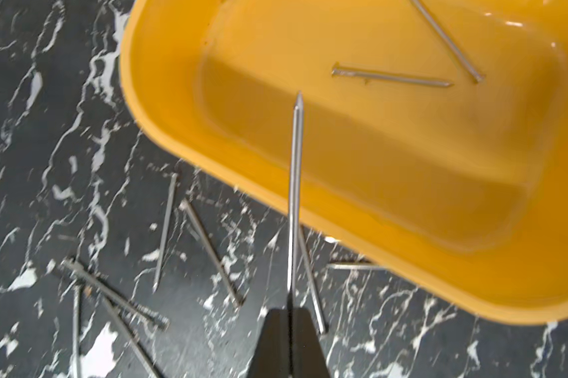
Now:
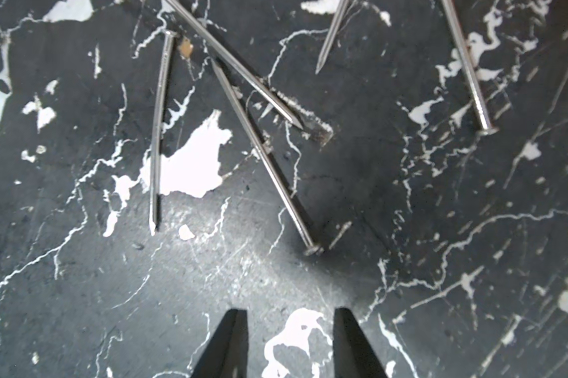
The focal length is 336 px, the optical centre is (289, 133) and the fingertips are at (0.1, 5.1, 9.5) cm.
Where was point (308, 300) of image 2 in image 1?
out of view
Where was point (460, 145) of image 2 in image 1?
[231, 316]
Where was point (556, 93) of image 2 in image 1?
[267, 279]
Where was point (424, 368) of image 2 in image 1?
out of view
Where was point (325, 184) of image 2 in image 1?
[169, 352]
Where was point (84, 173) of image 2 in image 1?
[37, 377]
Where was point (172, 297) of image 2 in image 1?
out of view
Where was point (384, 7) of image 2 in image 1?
[182, 251]
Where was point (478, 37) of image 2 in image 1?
[227, 258]
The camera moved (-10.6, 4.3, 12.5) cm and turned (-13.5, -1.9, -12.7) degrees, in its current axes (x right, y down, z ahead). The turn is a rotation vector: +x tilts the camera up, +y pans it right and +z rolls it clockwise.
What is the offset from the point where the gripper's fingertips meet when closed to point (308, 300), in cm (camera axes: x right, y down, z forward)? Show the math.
In image 1: out of view, so can't triangulate
Depth by eye ≈ 12.7 cm
Right of the camera ≈ 0.7 cm
Down from the camera ≈ 5.9 cm
Offset = (right, down, depth) − fingertips = (0.7, 5.9, 12.7) − (0.1, 5.1, 9.5) = (0.6, 0.8, 3.2) cm
Would closing now pinch that exact spot? no
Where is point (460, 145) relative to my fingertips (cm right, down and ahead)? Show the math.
In image 1: (231, 316)
Lens distortion: small
Without the rotation = (231, 316) rotated by (13.5, 1.9, 12.7) degrees = (220, 209)
Shift in x = 220 − 460 = -240 px
Pixels from centre = 220 − 289 = -69 px
Depth = (focal length × move right − pixels from centre × move ahead) ÷ shift = (336 × (-10.6) − (-69) × 12.5) ÷ (-240) = (-3561.6 − (-862.5)) ÷ (-240) = -2699.1 ÷ (-240) = 11.2 cm
Right of the camera = (x − centre x) × depth ÷ focal length = (460 − 289) × 11.2 ÷ 336 = 5.7 cm
Down from the camera = (y − centre y) × depth ÷ focal length = (145 − 133) × 11.2 ÷ 336 = 0.4 cm
Offset = (right, down, depth) − fingertips = (5.7, 0.4, 11.2) − (0.1, 5.1, 9.5) = (5.6, -4.7, 1.7) cm
Would closing now pinch that exact spot? no
